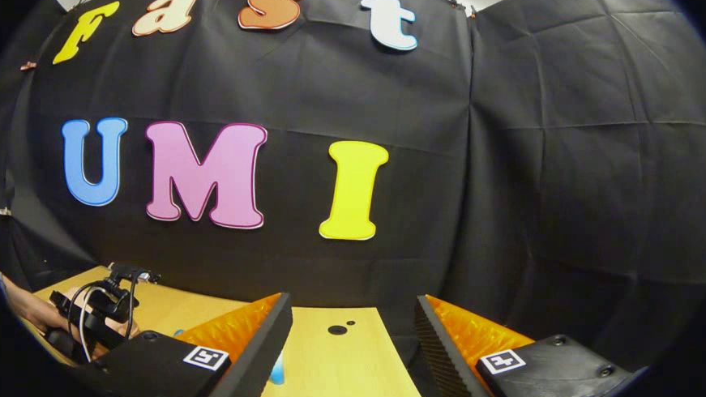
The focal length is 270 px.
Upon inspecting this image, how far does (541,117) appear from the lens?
557mm

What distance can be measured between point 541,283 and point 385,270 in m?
0.488

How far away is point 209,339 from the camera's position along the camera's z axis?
0.084 metres

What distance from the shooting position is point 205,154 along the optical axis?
61.2 centimetres

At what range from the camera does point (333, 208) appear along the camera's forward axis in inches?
28.29

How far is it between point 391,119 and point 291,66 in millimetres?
338

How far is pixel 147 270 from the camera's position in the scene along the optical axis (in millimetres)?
655

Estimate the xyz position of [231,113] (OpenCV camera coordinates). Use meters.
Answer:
(-0.330, -0.254, 0.611)

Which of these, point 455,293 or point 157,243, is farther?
point 455,293

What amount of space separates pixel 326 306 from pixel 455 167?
2.198 feet

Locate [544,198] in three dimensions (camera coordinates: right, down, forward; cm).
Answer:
(51.7, 0.9, 56.5)

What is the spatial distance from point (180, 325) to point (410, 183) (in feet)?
2.779

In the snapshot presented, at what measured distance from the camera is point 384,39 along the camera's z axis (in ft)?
2.162

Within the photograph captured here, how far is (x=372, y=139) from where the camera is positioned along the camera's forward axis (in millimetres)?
712

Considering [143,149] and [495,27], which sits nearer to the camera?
[143,149]

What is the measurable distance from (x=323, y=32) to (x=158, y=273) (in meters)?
1.028

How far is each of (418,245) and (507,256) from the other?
29.0 cm

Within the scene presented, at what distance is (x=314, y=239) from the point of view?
725 millimetres

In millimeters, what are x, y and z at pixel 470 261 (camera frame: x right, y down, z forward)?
(387, 241, 777)

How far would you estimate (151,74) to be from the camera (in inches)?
20.54
